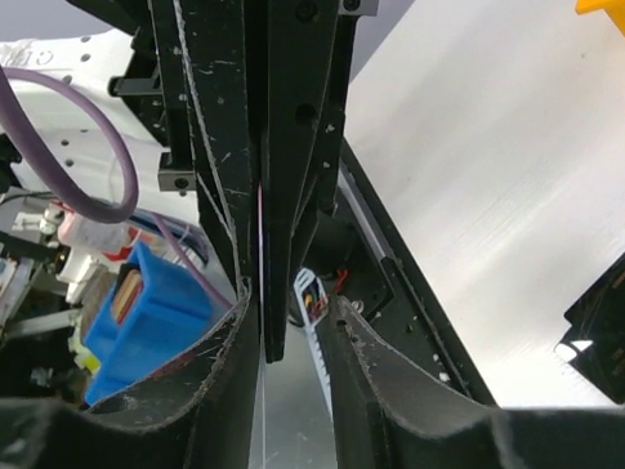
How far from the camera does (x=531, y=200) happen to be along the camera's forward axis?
1.310 ft

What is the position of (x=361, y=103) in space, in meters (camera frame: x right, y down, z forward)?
(0.064, -0.170, 0.659)

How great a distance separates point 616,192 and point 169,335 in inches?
22.94

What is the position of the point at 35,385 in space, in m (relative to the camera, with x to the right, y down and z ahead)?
(-1.478, 0.808, 2.645)

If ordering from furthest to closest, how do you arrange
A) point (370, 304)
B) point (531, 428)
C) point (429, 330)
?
point (370, 304) → point (429, 330) → point (531, 428)

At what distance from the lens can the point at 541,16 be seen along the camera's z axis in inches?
18.32

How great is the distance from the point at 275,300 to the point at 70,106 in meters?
0.25

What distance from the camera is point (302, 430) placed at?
0.50 m

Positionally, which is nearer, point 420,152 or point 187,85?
point 187,85

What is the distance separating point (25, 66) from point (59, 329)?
109.99 inches

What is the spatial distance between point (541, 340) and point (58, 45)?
0.39m

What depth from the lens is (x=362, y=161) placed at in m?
0.60

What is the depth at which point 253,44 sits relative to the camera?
0.17 metres

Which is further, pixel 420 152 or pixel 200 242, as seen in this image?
pixel 200 242

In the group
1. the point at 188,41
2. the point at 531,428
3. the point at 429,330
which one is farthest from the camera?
the point at 429,330

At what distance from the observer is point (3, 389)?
2.55 m

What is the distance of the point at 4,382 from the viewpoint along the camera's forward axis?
100.87 inches

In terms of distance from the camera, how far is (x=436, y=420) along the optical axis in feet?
0.21

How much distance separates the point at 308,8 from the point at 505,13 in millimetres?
423

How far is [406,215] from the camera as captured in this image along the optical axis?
1.663 feet

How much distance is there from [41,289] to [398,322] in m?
2.68

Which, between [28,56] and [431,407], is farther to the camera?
[28,56]

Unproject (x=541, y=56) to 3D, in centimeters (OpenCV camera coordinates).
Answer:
(20.3, -15.8, 44.7)
